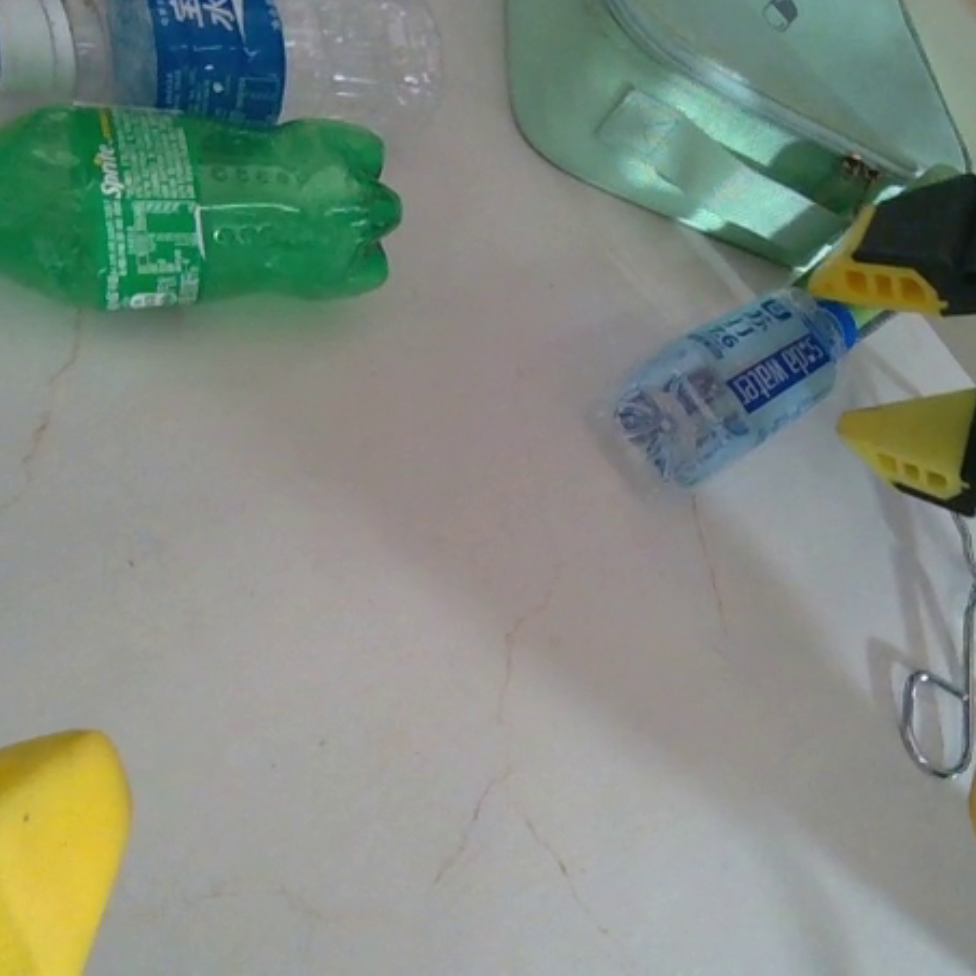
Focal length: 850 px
To get to the blue-printed bottle @ <740, 378> in this view, which way must the green bottle @ <113, 210> slide, left or right?
Answer: right
If someone slid the green bottle @ <113, 210> over to the blue-printed bottle @ <740, 378>, would it travel up or down in the frame?
Answer: down
